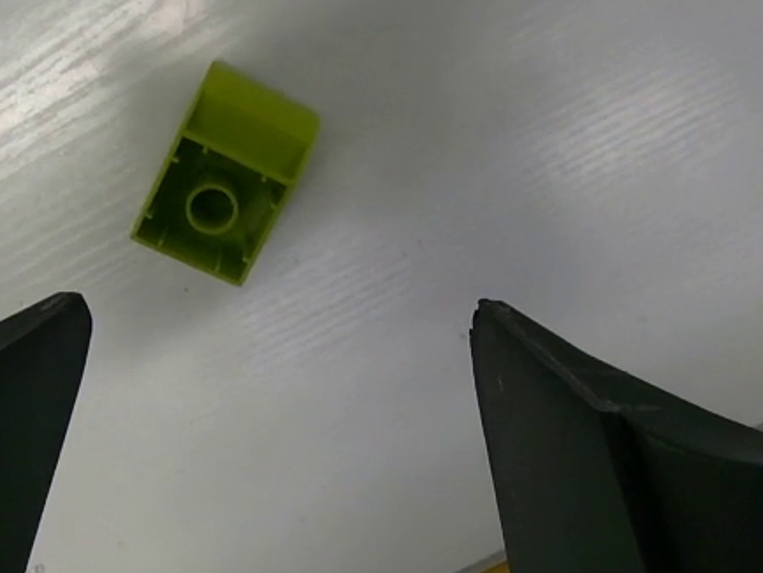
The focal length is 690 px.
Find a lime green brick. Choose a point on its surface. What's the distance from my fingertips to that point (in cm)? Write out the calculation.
Where the fingertips would meet: pixel (270, 314), depth ≈ 14.9 cm
Lime green brick: pixel (238, 155), depth ≈ 17.3 cm
Ahead = object depth - fingertip depth = 17.3 - 14.9 = 2.4 cm
Right of the fingertips ≈ -0.9 cm
Down from the fingertips ≈ -3.7 cm
Distance = √(ahead² + right² + down²) = √(2.4² + (-0.9)² + (-3.7)²) = 4.5 cm
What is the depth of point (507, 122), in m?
0.193
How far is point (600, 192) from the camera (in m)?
0.201
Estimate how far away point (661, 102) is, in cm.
19.3
